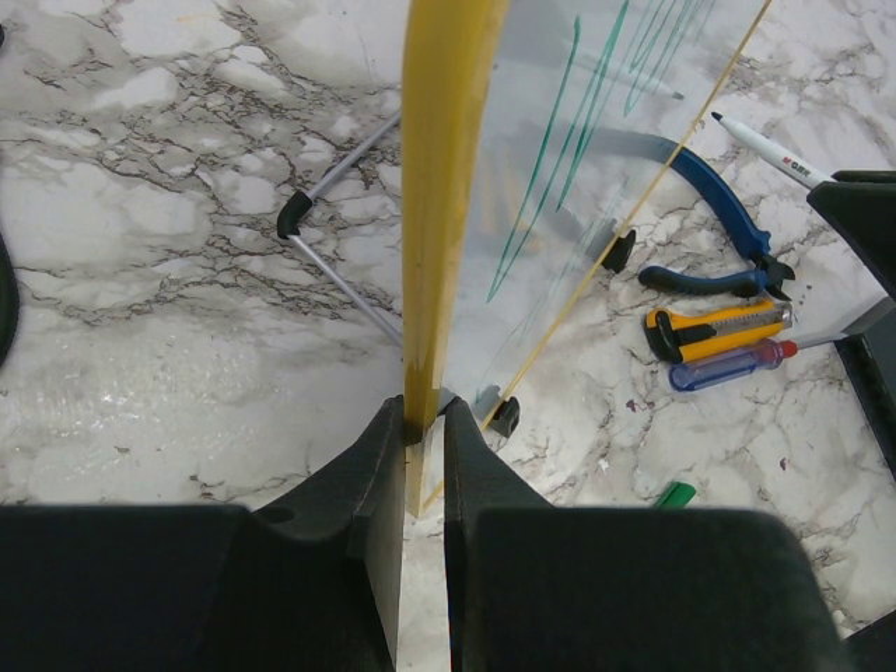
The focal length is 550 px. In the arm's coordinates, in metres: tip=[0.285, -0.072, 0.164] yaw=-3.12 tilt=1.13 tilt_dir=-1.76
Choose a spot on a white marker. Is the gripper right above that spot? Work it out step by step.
White marker: pixel (766, 147)
Where the gripper would land: (323, 435)
Gap right in the image ≈ 0.204 m
Gap up in the image ≈ 0.148 m
Image right, in the arm's axes = (cos(yaw), sin(yaw)) = (cos(-3.12), sin(-3.12)) = (-1.000, -0.022)
Image up, in the arm's axes = (-sin(yaw), cos(yaw)) = (0.022, -1.000)
Move = gap right × image right + gap up × image up = 0.204 × (-1.000, -0.022) + 0.148 × (0.022, -1.000) = (-0.201, -0.152) m
New position = tip + move = (0.285, -0.072) + (-0.201, -0.152) = (0.084, -0.224) m
Distance to move = √((-0.201)² + (-0.152)²) = 0.252 m
Lined up (within 0.02 m)? 0.252 ≥ 0.02, so no
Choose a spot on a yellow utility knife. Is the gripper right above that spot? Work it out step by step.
Yellow utility knife: pixel (679, 339)
Where the gripper would land: (323, 435)
Gap right in the image ≈ 0.230 m
Gap up in the image ≈ 0.065 m
Image right, in the arm's axes = (cos(yaw), sin(yaw)) = (cos(-3.12), sin(-3.12)) = (-1.000, -0.022)
Image up, in the arm's axes = (-sin(yaw), cos(yaw)) = (0.022, -1.000)
Move = gap right × image right + gap up × image up = 0.230 × (-1.000, -0.022) + 0.065 × (0.022, -1.000) = (-0.229, -0.070) m
New position = tip + move = (0.285, -0.072) + (-0.229, -0.070) = (0.056, -0.142) m
Distance to move = √((-0.229)² + (-0.070)²) = 0.239 m
Lined up (within 0.02 m)? 0.239 ≥ 0.02, so no
